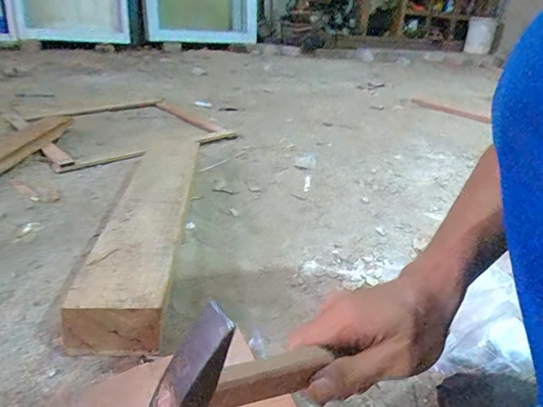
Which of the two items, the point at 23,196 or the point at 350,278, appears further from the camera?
the point at 23,196

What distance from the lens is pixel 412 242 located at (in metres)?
0.800

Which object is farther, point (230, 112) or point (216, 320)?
point (230, 112)

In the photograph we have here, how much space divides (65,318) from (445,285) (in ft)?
1.320

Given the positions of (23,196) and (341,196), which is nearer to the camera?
(23,196)

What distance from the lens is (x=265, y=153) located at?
1.188 m

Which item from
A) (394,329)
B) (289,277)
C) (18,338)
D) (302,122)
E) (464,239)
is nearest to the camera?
(394,329)

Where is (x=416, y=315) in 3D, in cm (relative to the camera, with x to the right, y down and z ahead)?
(10.1, 7.8, 27.4)

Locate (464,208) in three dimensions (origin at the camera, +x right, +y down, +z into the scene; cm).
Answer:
(18.3, 0.5, 37.2)

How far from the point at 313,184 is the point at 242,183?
181 mm

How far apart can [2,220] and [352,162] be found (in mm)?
884

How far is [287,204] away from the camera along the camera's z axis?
90.0 cm

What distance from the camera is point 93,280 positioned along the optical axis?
485 mm

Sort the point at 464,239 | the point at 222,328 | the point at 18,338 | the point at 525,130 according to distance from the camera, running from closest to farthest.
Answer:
the point at 222,328 < the point at 525,130 < the point at 464,239 < the point at 18,338

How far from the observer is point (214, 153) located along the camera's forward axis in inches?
45.51

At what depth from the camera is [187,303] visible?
1.904 feet

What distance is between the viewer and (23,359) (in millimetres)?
466

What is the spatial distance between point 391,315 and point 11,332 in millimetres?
482

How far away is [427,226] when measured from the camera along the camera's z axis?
0.865m

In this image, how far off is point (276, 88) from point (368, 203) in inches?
59.16

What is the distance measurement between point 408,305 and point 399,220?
634 mm

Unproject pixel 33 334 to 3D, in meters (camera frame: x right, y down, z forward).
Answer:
(-0.304, 0.167, 0.500)

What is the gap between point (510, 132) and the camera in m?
0.300
